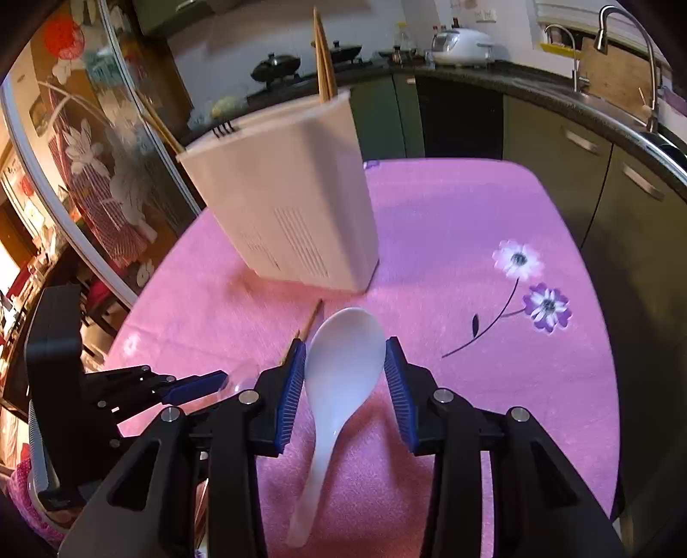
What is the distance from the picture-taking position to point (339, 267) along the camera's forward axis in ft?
0.692

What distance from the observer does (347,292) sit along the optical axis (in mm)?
240

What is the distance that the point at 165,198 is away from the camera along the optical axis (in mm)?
1002

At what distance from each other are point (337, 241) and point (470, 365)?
131mm

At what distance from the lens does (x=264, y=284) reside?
0.903 feet

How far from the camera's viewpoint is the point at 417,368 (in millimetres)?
99

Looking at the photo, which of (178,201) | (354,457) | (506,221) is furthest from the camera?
(178,201)

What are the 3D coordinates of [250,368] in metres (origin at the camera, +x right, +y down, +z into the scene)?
(-0.079, 0.074, 0.213)

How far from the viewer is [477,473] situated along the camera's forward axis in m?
0.046

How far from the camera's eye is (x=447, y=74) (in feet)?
2.369

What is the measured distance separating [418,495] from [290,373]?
0.398 feet

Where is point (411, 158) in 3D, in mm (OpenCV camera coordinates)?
(450, -802, 1518)

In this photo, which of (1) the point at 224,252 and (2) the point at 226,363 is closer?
(2) the point at 226,363

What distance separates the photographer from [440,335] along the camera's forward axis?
190 millimetres

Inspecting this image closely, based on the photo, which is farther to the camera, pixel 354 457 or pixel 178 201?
pixel 178 201

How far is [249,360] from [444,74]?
1.145 meters

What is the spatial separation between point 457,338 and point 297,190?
6.10 inches

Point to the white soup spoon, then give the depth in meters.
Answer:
(339, 378), 0.121 meters
